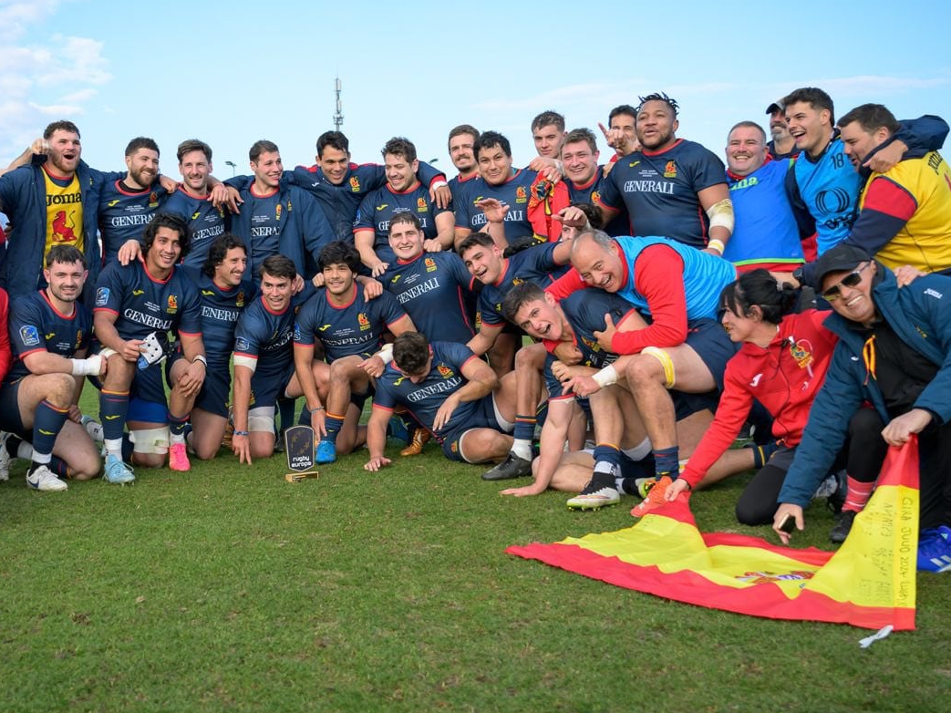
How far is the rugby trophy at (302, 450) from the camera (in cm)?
579.3
